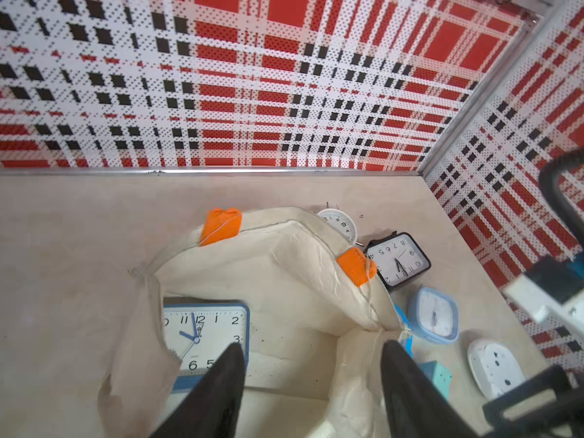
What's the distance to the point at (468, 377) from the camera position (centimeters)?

around 44.4 centimeters

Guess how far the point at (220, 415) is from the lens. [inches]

around 3.0 inches

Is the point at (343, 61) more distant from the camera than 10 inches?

yep

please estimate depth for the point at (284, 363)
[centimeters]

around 40.0 centimeters

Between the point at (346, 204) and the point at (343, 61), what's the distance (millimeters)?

around 310 millimeters

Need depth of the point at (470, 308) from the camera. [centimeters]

around 53.5 centimeters

